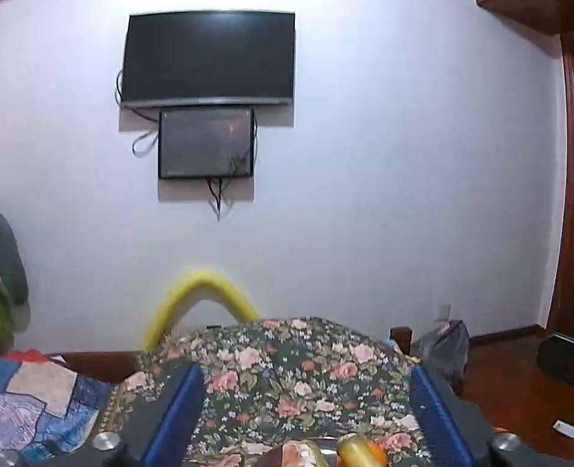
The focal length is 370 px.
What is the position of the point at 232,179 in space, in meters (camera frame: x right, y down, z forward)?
(-0.233, -0.230, 1.565)

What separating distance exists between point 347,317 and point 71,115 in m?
1.605

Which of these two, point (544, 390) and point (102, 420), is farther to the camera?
point (544, 390)

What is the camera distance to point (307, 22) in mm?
1512

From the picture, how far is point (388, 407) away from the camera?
23.18 inches

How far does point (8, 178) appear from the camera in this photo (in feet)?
4.442

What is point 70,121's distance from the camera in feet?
4.559

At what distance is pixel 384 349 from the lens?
809 mm

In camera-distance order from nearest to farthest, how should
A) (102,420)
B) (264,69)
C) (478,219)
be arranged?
(102,420)
(264,69)
(478,219)

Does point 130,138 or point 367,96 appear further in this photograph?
point 367,96

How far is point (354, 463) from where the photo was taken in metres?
0.358

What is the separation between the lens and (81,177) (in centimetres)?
143.7

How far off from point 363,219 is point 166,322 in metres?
1.004

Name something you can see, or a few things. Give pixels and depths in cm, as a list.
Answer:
- patchwork quilt [17, 402]: 71.7 cm

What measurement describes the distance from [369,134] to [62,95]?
141.1 cm

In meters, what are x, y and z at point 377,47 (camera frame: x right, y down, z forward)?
(0.410, -0.891, 1.584)

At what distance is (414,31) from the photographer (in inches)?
63.11

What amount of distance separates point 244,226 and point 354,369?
3.191ft
